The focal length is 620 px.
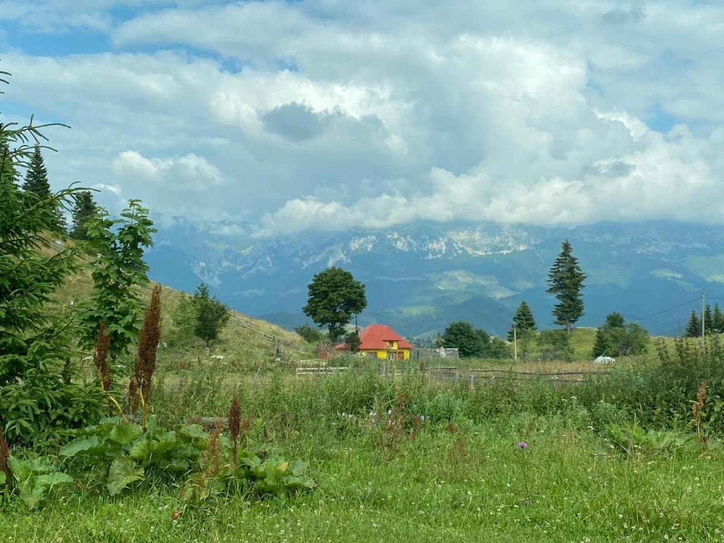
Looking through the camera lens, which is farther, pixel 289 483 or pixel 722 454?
pixel 722 454

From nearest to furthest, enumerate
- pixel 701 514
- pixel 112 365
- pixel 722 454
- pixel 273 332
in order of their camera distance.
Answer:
pixel 701 514, pixel 722 454, pixel 112 365, pixel 273 332

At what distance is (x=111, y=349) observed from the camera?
41.5 feet

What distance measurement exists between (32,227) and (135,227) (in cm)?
517

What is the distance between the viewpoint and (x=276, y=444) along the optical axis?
8.12 m

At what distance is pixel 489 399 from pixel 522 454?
3.67 metres

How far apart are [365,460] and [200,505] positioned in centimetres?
276

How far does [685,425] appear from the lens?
989 centimetres

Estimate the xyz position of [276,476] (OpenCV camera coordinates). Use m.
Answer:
(-0.83, 1.98, 6.01)

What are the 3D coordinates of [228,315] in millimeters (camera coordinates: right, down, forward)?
(-11544, 3848, 54219)

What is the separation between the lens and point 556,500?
6059 millimetres

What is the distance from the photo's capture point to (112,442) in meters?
6.09

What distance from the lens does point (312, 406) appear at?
10500mm

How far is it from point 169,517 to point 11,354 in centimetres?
314

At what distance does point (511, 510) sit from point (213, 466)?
2.84 meters

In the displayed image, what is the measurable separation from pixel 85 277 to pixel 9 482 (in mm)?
50679

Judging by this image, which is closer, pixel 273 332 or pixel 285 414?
pixel 285 414

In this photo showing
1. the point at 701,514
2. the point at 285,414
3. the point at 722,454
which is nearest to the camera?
the point at 701,514

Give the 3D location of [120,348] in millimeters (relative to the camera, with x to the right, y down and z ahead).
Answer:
(-4951, 1580, 12836)

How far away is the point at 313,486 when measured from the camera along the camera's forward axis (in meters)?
6.21

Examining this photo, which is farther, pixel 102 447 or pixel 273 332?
pixel 273 332

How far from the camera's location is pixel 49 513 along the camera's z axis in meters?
5.45

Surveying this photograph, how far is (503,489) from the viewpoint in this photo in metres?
6.44
